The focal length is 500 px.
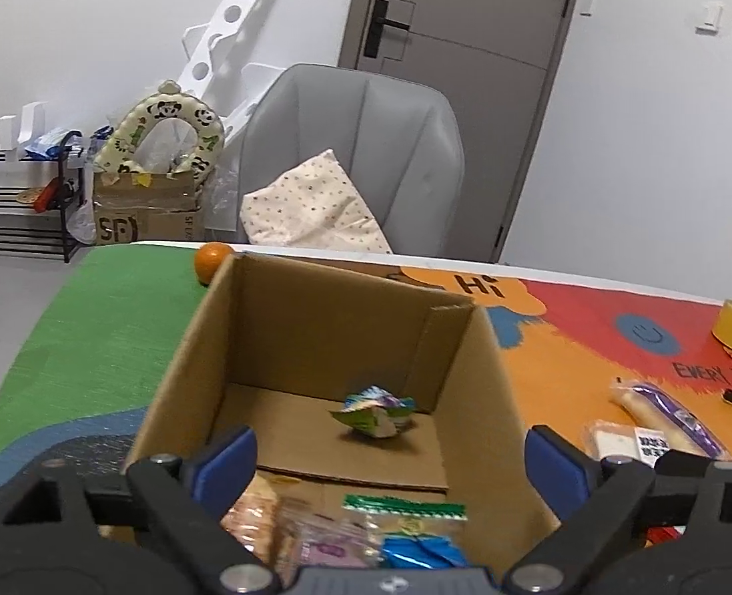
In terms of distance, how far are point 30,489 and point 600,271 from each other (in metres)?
1.67

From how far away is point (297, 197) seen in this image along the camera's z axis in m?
1.01

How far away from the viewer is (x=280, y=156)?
1.02 metres

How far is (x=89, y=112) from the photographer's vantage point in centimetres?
166.5

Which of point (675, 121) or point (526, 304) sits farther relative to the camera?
point (675, 121)

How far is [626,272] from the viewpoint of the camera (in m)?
1.39

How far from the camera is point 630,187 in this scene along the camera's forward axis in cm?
138.0

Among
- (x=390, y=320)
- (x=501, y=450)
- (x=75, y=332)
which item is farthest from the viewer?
(x=75, y=332)

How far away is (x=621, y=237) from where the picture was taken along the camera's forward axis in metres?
1.42

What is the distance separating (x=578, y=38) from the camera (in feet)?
5.50

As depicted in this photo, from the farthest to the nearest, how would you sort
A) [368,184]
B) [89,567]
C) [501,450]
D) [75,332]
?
1. [368,184]
2. [75,332]
3. [501,450]
4. [89,567]

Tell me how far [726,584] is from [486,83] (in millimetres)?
2085

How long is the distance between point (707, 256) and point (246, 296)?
1.21m

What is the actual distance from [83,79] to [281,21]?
813 millimetres

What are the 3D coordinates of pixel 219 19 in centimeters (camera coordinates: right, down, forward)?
(-53.3, -99.4, 153.5)

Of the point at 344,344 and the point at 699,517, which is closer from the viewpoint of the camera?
the point at 699,517

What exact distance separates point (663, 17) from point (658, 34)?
6.5cm

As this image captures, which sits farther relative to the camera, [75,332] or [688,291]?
[688,291]

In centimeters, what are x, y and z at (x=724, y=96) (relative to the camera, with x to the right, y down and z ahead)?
(92.6, -54.0, 97.7)

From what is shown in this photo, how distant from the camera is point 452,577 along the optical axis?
0.192 feet

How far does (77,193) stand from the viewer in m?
1.79

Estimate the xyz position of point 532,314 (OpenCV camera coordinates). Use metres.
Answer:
(0.183, 0.018, 0.529)

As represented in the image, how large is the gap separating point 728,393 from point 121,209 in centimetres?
174.3
